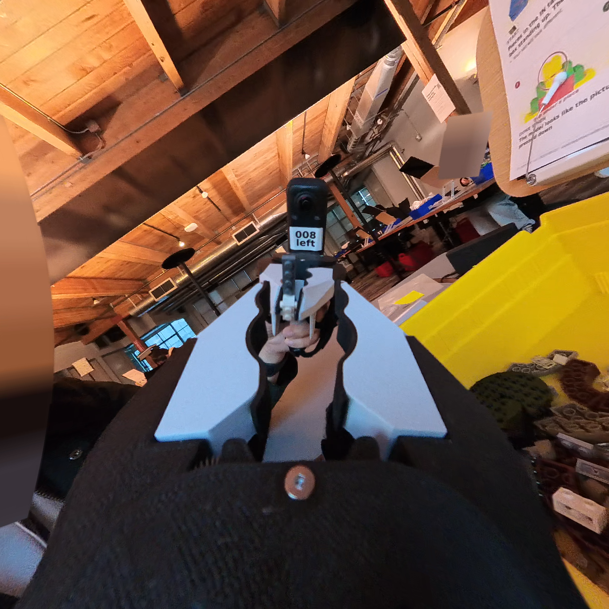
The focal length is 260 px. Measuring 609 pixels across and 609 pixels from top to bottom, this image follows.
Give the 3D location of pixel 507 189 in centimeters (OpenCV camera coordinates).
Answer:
(27.2, -15.3, 34.2)

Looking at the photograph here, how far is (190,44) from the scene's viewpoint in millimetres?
2523

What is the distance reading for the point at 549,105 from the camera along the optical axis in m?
0.268

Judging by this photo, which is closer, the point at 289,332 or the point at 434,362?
the point at 434,362

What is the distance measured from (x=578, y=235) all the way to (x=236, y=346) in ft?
1.194

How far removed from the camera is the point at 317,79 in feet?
8.760

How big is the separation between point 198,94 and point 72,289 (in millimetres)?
4189

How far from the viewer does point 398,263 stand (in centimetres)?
421.1

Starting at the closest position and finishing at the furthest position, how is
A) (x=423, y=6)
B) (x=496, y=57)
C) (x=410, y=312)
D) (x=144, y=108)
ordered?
(x=496, y=57), (x=410, y=312), (x=144, y=108), (x=423, y=6)

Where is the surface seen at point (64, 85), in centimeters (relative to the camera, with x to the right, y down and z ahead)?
(-208.1, -190.0, 221.6)

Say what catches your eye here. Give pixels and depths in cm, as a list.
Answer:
- instruction sheet (553, 82): 25.5 cm

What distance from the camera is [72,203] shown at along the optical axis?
2753 mm

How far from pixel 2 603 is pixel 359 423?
1.270ft

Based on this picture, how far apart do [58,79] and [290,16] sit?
2.257 metres

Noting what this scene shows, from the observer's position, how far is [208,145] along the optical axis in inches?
107.52

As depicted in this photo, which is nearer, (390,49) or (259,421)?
(259,421)

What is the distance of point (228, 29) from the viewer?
8.588ft

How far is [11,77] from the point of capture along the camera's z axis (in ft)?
6.449
